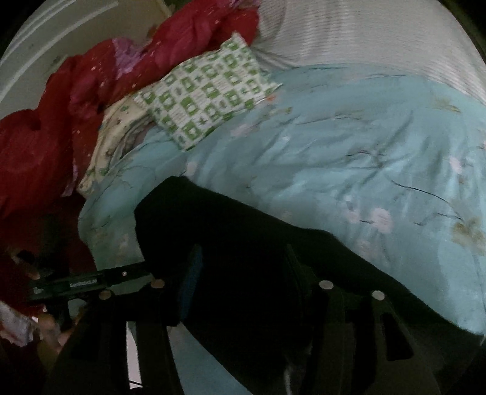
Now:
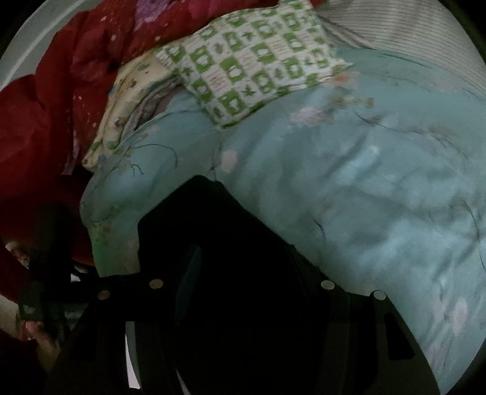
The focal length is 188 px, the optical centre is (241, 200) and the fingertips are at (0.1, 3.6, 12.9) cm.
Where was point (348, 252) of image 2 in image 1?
[268, 196]
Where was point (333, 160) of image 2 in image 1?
[257, 152]
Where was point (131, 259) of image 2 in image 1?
[127, 255]
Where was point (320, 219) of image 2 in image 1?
[249, 185]
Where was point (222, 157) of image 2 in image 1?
[187, 167]
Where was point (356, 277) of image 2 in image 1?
[276, 208]
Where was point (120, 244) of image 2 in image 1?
[117, 245]
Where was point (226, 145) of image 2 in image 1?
[189, 159]
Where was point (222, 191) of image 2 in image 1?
[188, 182]
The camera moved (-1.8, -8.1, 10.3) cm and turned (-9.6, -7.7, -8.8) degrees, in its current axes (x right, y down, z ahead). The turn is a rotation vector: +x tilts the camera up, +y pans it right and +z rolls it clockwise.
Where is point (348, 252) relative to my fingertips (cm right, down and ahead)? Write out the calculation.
In image 1: (268, 196)
Lens distortion: too large to triangulate
Depth ≈ 13.3 cm
Right of the camera ≈ 8.9 cm
Down from the camera ≈ 4.3 cm
Offset = (right, down, depth) - fingertips = (8.9, 4.3, 13.3) - (0.1, 3.6, 12.9) = (8.8, 0.7, 0.4) cm
Would the fingertips close on that exact spot? no
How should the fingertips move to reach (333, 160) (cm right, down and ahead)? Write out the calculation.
In image 1: (257, 152)
Lens distortion: too large to triangulate
Depth ≈ 19.0 cm
Right of the camera ≈ 10.3 cm
Down from the camera ≈ -4.5 cm
Offset = (right, down, depth) - fingertips = (10.3, -4.5, 19.0) - (0.1, 3.6, 12.9) = (10.2, -8.1, 6.1) cm
Would the fingertips close on that exact spot? no
